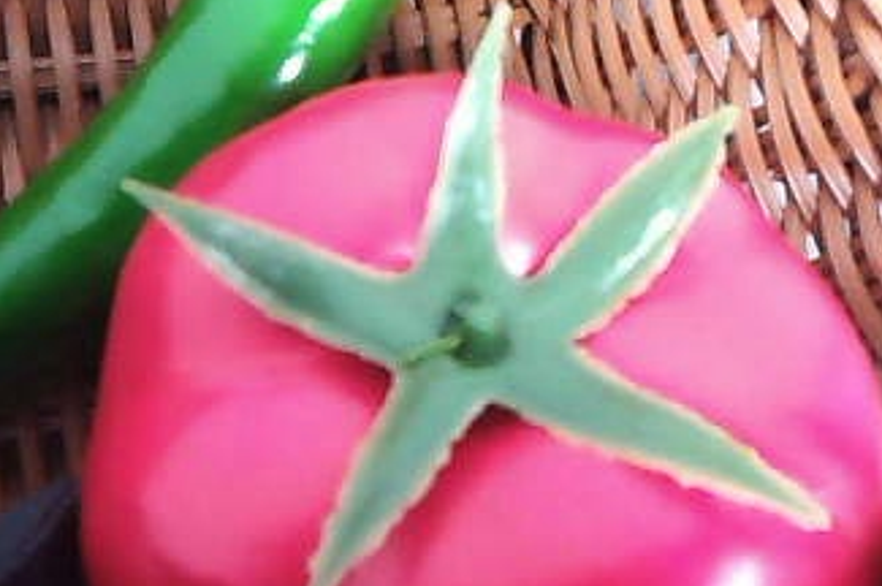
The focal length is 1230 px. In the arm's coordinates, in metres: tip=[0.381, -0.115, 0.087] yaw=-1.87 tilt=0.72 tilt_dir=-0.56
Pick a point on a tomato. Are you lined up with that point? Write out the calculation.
Tomato: at (487, 484)
Where the gripper would land if it went straight down: (502, 506)
Error right in the image: about -0.007 m
Error up in the image: about -0.001 m
Image right, in the arm's axes = (cos(yaw), sin(yaw)) = (cos(-1.87), sin(-1.87)) = (-0.295, -0.956)
Image up, in the arm's axes = (-sin(yaw), cos(yaw)) = (0.956, -0.295)
Move = error right * image right + error up * image up = -0.007 * (-0.295, -0.956) + (-0.001) * (0.956, -0.295) = (0.001, 0.007) m
New position = tip + move = (0.381, -0.115) + (0.001, 0.007) = (0.382, -0.108) m
Distance to move = sqrt(0.001^2 + 0.007^2) = 0.007 m
Lined up (within 0.02 m)? 0.007 < 0.02, so yes
